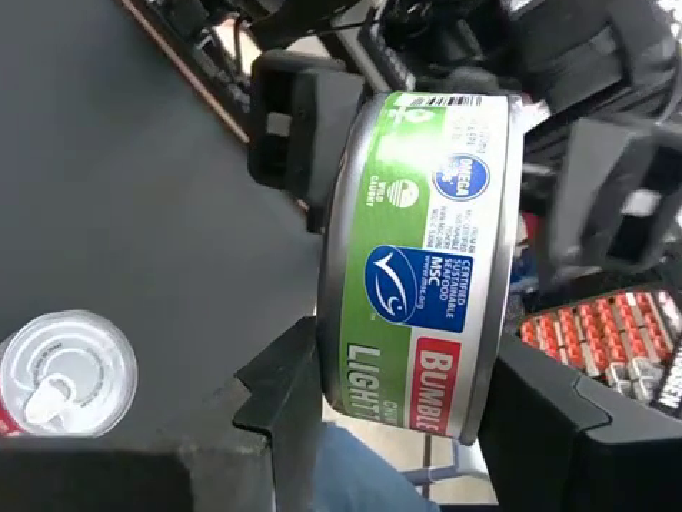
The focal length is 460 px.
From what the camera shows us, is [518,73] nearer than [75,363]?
Yes

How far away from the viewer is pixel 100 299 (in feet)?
1.214

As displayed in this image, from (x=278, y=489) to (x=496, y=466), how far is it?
40 mm

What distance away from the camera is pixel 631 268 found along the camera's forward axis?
7.86 inches

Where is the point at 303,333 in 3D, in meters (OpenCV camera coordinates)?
(-0.007, 0.016, 0.092)

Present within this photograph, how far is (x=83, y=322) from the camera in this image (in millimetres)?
318

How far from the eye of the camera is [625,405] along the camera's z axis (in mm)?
63

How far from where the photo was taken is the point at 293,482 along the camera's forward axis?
0.240ft

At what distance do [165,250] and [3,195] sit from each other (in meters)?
0.137

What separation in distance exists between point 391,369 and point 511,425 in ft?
0.080

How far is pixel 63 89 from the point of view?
40.9cm

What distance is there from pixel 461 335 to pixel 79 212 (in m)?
0.385

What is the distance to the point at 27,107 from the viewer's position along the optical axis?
0.376 metres

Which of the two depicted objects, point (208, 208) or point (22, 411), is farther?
point (208, 208)

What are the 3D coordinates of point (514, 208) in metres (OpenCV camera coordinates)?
(0.030, -0.008, 0.080)

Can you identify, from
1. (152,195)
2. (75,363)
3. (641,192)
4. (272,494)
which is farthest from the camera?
(152,195)

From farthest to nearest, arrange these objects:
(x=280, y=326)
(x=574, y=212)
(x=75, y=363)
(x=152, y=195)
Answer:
(x=280, y=326) → (x=152, y=195) → (x=75, y=363) → (x=574, y=212)

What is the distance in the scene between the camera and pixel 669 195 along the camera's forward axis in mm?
181

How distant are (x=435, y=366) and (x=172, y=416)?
0.359 meters

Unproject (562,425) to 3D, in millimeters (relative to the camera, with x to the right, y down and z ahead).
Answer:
(29, 22, 60)

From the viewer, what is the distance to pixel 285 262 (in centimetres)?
58.9

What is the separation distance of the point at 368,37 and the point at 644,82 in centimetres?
81.0

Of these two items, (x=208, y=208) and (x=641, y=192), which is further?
(x=208, y=208)
